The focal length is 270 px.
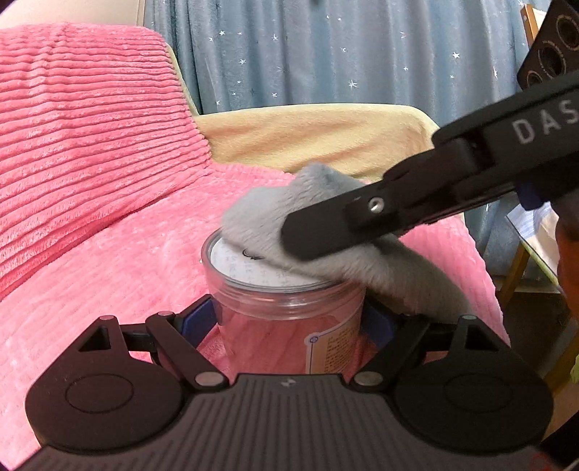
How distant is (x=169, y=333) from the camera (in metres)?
0.08

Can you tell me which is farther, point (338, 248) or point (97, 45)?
point (97, 45)

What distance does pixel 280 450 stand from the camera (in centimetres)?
4.0

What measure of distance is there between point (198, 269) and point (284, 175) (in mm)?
359

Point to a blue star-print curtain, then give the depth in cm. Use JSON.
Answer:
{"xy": [325, 47], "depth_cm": 60.1}

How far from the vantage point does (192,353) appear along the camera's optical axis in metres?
0.07

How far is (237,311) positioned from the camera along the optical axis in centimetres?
10.1

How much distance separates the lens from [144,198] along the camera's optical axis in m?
0.43

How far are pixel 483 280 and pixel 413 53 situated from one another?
2.035 feet

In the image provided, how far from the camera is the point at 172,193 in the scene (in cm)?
48.9

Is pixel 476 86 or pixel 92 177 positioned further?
pixel 476 86

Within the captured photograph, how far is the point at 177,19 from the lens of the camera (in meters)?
0.53

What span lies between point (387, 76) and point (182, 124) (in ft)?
1.78

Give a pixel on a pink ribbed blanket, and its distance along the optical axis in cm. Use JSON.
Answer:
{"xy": [90, 271], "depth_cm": 25.0}

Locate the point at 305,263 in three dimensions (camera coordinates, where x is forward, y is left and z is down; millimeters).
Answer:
(97, -6, 10)

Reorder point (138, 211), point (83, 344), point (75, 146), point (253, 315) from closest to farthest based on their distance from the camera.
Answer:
point (83, 344)
point (253, 315)
point (75, 146)
point (138, 211)

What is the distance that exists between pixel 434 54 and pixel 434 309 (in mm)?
731

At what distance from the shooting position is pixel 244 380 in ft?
0.20

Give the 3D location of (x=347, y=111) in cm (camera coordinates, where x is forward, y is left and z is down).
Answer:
(50.8, -12.2, -26.1)

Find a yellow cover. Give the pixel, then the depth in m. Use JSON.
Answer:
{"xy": [307, 134], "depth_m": 0.564}
